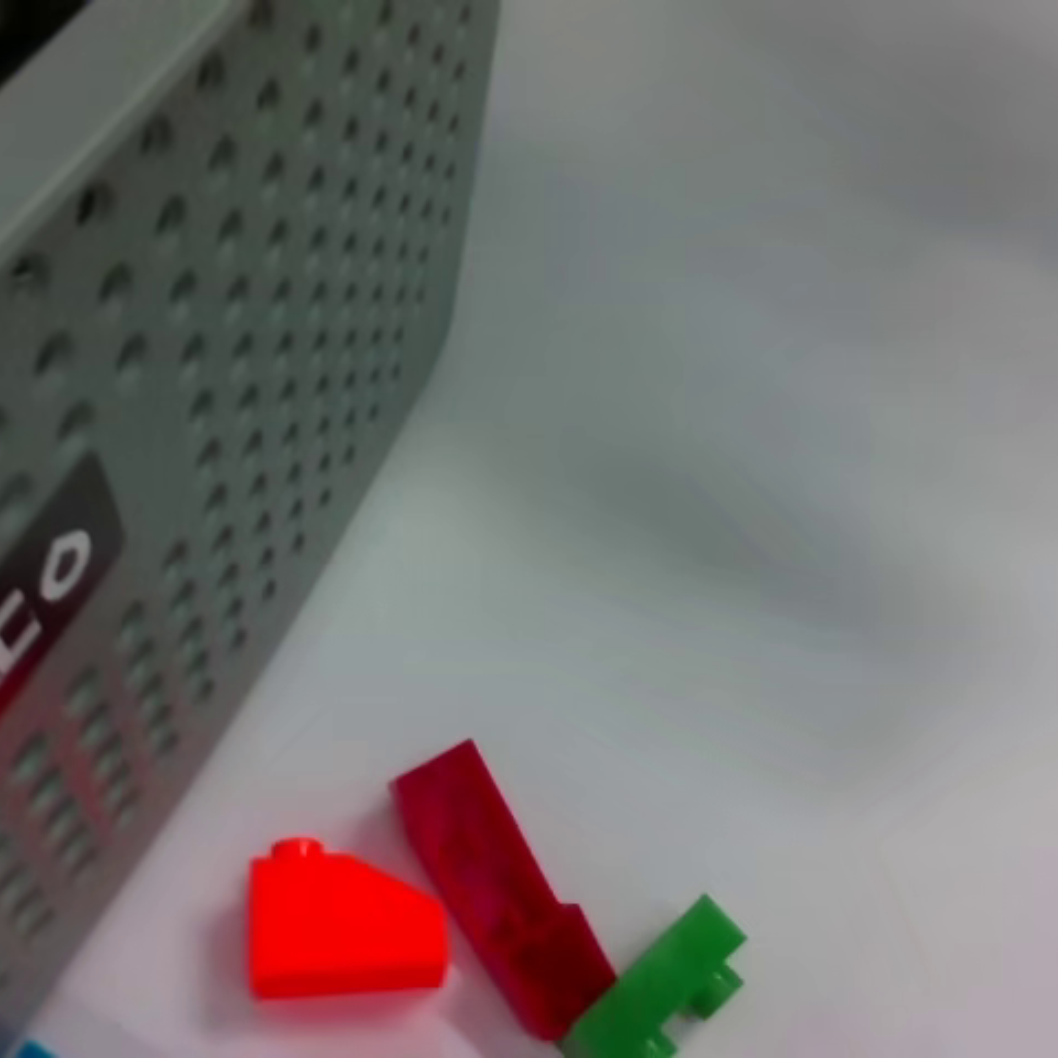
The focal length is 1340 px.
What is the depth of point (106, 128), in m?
0.103
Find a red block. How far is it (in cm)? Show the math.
Pixel: (342, 926)
Edge pixels: (245, 920), (446, 920)
Apparent span = 446 - 245 = 201 px
Actual span ≈ 3.2 cm
Distance from the camera = focal length * actual span / apparent span = 1340 * 3.2 / 201 = 21.3 cm
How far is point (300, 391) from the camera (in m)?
0.193
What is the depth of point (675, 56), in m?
0.346
